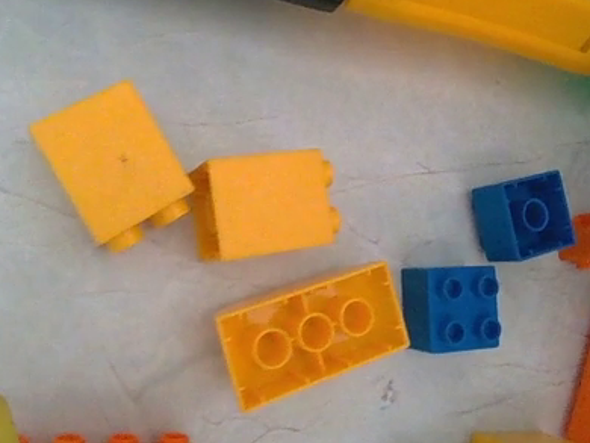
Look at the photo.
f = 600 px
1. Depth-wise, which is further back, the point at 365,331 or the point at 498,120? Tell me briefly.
The point at 498,120 is more distant.
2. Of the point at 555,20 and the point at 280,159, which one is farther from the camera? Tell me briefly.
The point at 555,20, by depth.
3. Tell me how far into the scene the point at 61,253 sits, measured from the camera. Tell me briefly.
Depth: 7.6 inches.
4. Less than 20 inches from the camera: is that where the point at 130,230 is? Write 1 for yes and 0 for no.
1
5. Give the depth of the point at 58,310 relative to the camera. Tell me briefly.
Approximately 7.5 inches.
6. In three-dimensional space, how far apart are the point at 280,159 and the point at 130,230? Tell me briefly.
Straight line: 2.0 inches.
